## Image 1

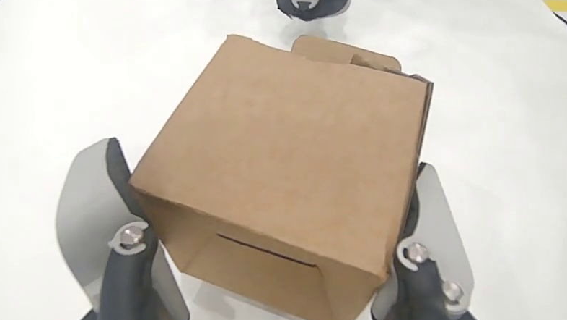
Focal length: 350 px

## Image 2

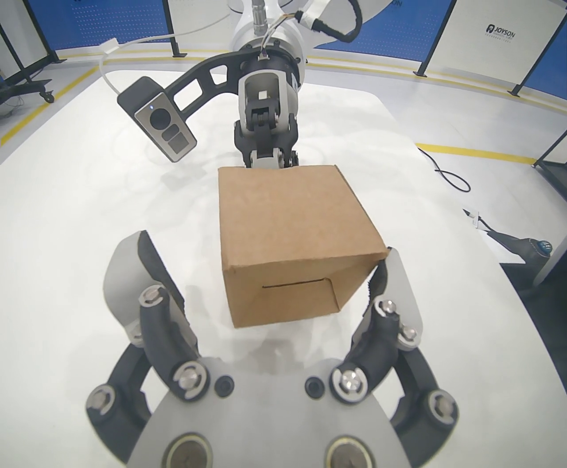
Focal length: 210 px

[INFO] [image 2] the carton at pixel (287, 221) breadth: 7.9 centimetres
